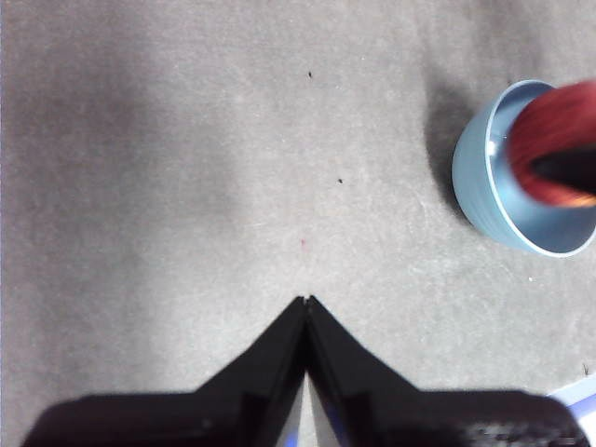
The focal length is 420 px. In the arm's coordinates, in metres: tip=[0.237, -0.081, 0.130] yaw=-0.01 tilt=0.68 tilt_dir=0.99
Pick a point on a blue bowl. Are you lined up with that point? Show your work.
Blue bowl: pixel (494, 202)
Where the gripper would land if lowered vertically: (218, 318)
Error right in the image: about 0.155 m
Error up in the image: about 0.068 m
Image right, in the arm's axes = (cos(yaw), sin(yaw)) = (cos(-0.01), sin(-0.01)) = (1.000, -0.010)
Image up, in the arm's axes = (-sin(yaw), cos(yaw)) = (0.010, 1.000)
Move = error right * image right + error up * image up = 0.155 * (1.000, -0.010) + 0.068 * (0.010, 1.000) = (0.156, 0.066) m
Goal = tip + move = (0.237, -0.081) + (0.156, 0.066) = (0.393, -0.015) m
Length of the move = sqrt(0.156^2 + 0.066^2) = 0.169 m
Lined up (within 0.02 m)? 0.169 >= 0.02, so no
